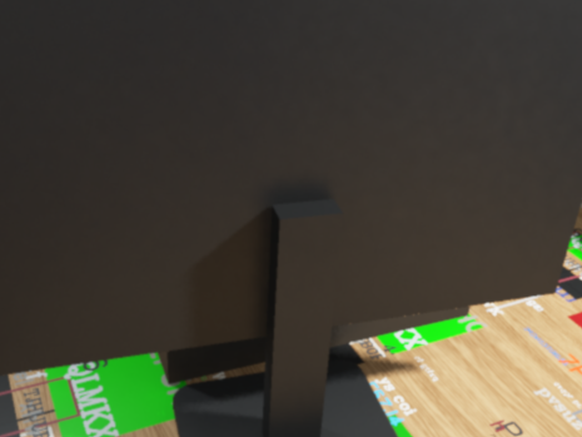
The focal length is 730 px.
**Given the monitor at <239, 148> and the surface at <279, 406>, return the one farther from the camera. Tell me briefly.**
Probably the surface at <279, 406>.

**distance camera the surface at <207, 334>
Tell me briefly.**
Roughly 66.6 centimeters from the viewpoint.

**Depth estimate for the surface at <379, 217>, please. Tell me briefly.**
Depth: 65.4 centimeters.

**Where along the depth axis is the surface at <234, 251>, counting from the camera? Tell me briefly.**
Roughly 62.8 centimeters.

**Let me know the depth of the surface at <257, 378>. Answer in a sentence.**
It's roughly 81.9 centimeters from the lens.

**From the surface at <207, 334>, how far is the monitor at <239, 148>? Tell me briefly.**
Around 18.7 centimeters, point to point.

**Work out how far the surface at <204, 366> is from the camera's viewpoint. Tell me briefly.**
Depth: 82.5 centimeters.

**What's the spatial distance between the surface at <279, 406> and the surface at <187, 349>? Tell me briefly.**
Somewhere around 15.0 centimeters.

